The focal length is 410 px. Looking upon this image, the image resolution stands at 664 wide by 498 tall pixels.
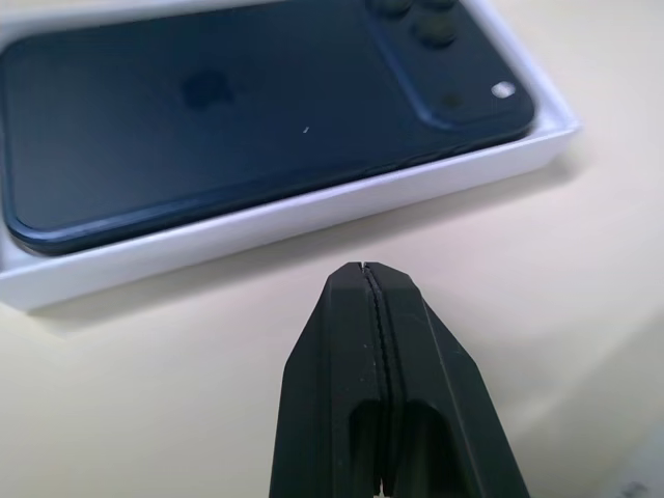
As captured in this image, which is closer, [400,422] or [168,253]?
[400,422]

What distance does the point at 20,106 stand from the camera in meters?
0.114

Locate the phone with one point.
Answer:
(239, 114)

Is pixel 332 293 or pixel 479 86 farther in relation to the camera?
pixel 479 86

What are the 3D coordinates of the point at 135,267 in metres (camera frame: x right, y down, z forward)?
(-0.050, 0.005, 0.107)

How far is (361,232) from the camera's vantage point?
0.125 metres

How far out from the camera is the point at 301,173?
111 mm

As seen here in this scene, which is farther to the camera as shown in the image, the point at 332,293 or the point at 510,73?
the point at 510,73

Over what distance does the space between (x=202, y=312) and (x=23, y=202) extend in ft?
0.172

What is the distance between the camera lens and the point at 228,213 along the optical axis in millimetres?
107

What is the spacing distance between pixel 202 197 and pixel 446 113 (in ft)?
0.256

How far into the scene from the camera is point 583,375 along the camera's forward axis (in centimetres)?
11.2

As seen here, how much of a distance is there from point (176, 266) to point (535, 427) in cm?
10.5

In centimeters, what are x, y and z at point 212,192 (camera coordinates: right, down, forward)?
(-3.0, -1.5, 10.6)

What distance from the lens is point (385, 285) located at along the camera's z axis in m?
0.077

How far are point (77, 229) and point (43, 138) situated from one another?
0.032 meters

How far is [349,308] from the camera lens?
73 mm

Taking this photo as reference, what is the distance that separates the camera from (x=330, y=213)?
0.117 m
